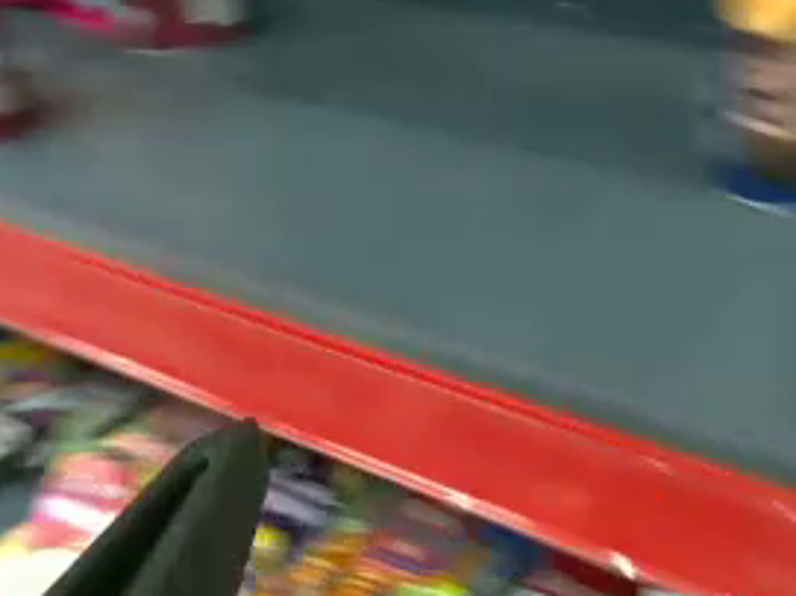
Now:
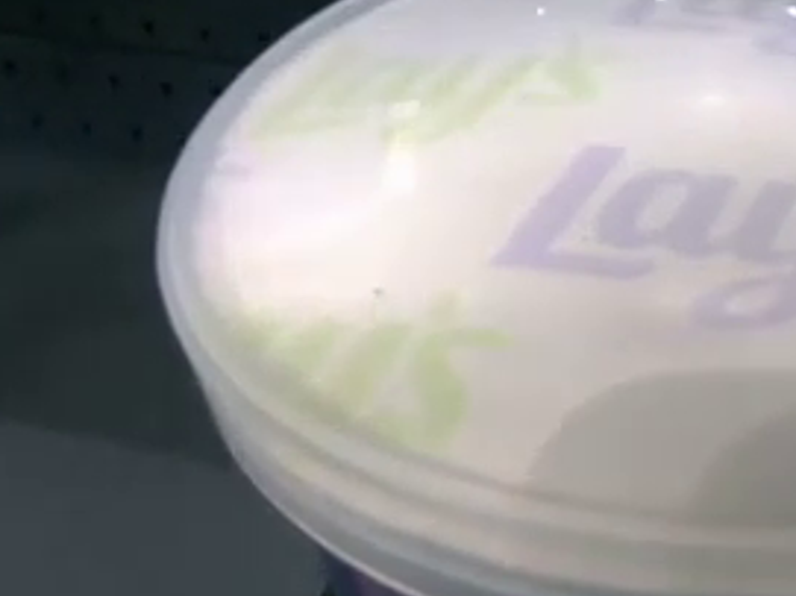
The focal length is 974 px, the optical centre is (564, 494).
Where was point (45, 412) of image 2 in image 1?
[350, 113]
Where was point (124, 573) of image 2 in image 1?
[392, 180]
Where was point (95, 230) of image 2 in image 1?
[396, 40]
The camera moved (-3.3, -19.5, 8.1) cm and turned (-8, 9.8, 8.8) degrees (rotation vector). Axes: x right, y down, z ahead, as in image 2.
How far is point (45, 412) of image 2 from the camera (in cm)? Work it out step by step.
Same point in image 1: (350, 113)
Lens distortion: small
Corrected for the turn = (350, 113) rotated by (8, -9.8, -8.8) degrees = (69, -27)
Parallax in y = -27 - 412 = -439 px
Pixels from centre = -27 - 494 = -521 px
Depth = (focal length * move down - pixels from centre * move ahead) / parallax = (974 * (-19.5) - (-521) * 8.1) / (-439) = (-18993 - (-4220.1)) / (-439) = -14772.9 / (-439) = 33.7 cm
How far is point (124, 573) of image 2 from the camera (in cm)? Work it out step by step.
Same point in image 1: (392, 180)
Lens distortion: small
Corrected for the turn = (392, 180) rotated by (8, -9.8, -8.8) degrees = (134, 48)
Parallax in y = 48 - 573 = -525 px
Pixels from centre = 48 - 494 = -446 px
Depth = (focal length * move down - pixels from centre * move ahead) / parallax = (974 * (-19.5) - (-446) * 8.1) / (-525) = (-18993 - (-3612.6)) / (-525) = -15380.4 / (-525) = 29.3 cm
